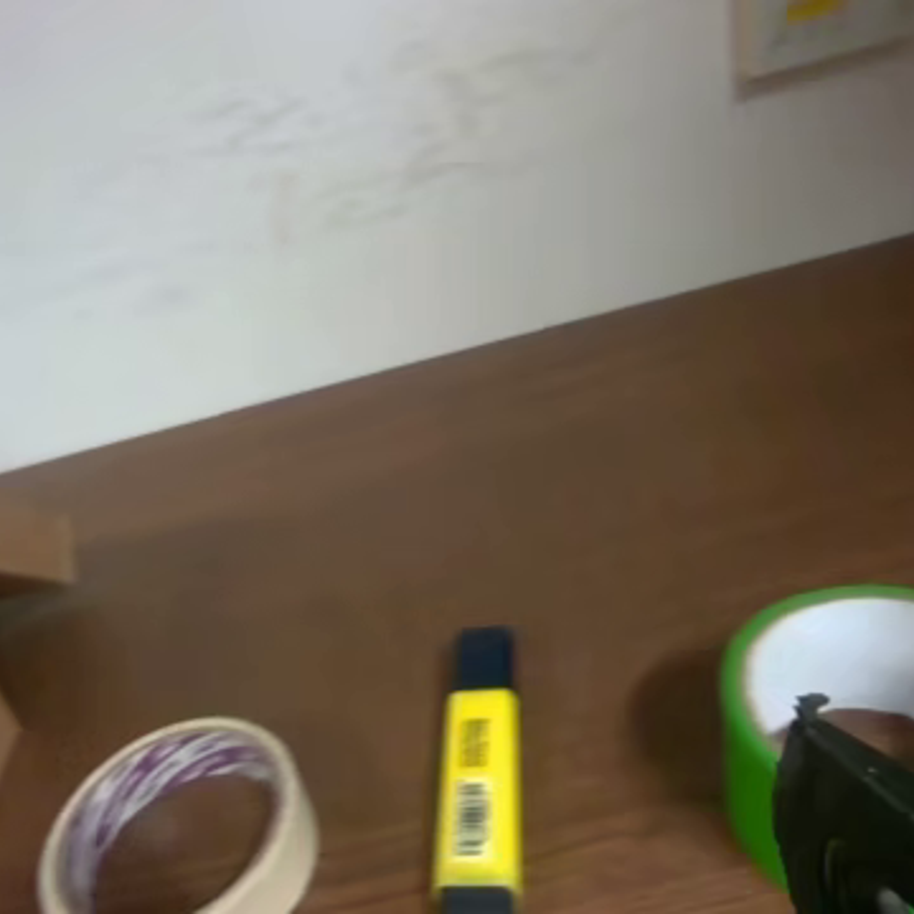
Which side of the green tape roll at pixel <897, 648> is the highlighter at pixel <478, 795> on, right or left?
Left
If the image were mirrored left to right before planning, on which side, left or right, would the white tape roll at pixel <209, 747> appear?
Right
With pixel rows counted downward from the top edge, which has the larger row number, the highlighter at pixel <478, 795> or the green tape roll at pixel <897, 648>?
The highlighter
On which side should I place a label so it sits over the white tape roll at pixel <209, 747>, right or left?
Left
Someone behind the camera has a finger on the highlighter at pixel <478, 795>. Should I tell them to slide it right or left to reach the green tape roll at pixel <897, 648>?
Right
